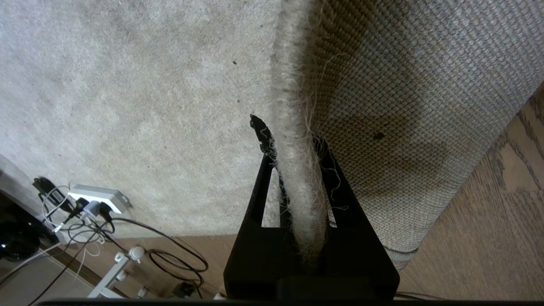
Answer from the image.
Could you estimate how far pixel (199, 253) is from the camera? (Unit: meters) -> About 0.711 m.
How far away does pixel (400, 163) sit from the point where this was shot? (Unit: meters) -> It's 0.152 m away.
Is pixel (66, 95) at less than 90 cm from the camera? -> Yes.
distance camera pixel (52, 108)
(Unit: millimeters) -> The camera is 517 mm from pixel (52, 108).
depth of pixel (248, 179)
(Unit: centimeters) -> The depth is 42.3 cm.
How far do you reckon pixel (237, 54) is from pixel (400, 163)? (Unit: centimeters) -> My estimate is 20.7 cm.
